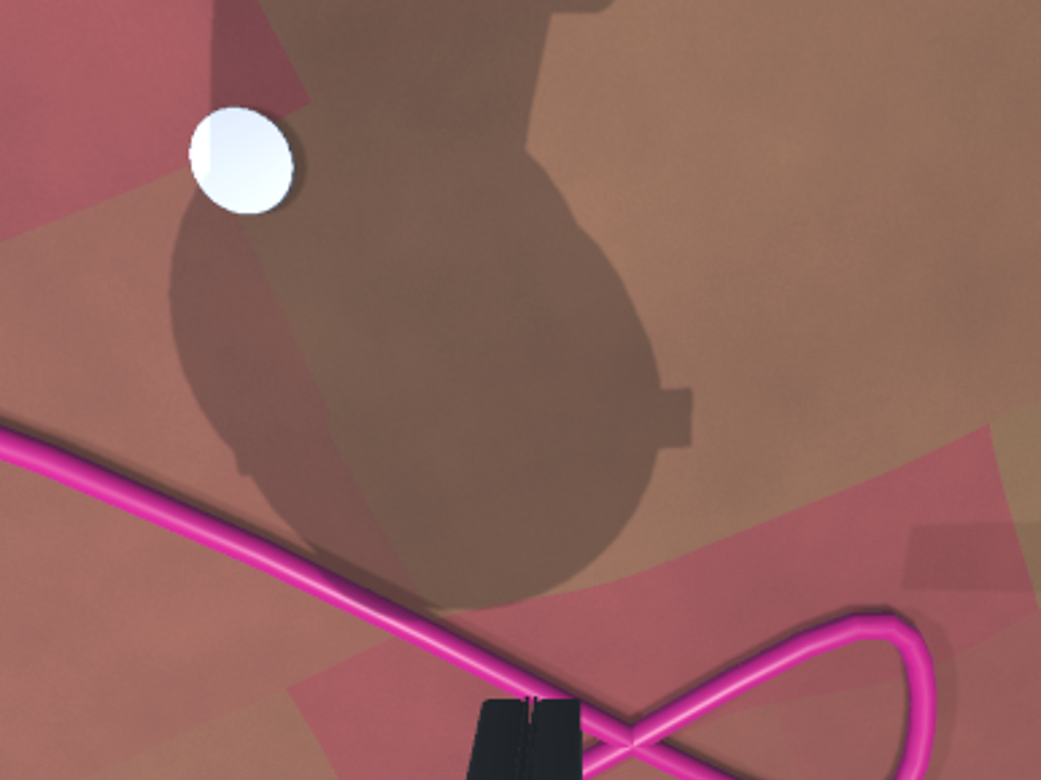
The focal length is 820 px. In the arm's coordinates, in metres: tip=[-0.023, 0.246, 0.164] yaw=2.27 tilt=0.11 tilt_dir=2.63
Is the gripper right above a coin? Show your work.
Coin: at (241, 160)
Where the gripper would land: (522, 561)
Offset right in the picture ≈ -0.049 m
Offset up in the picture ≈ 0.086 m
Picture right, in the arm's axes = (cos(yaw), sin(yaw)) = (cos(2.27), sin(2.27)) = (-0.644, 0.765)
Picture up, in the arm's axes = (-sin(yaw), cos(yaw)) = (-0.765, -0.644)
Move = offset right × picture right + offset up × picture up = -0.049 × (-0.644, 0.765) + 0.086 × (-0.765, -0.644) = (-0.034, -0.093) m
Target = tip + move = (-0.023, 0.246) + (-0.034, -0.093) = (-0.057, 0.153) m
Distance to move = √((-0.034)² + (-0.093)²) = 0.099 m
Lined up (within 0.02 m)? 0.099 ≥ 0.02, so no
